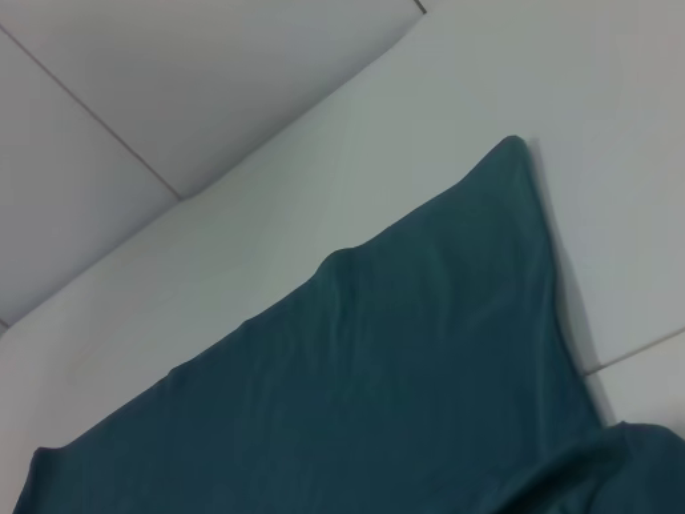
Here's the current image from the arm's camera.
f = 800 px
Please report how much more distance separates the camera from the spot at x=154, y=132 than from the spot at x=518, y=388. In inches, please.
roughly 22.6 inches
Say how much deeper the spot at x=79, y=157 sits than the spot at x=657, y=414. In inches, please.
roughly 26.4 inches
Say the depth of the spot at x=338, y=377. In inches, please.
roughly 20.5 inches
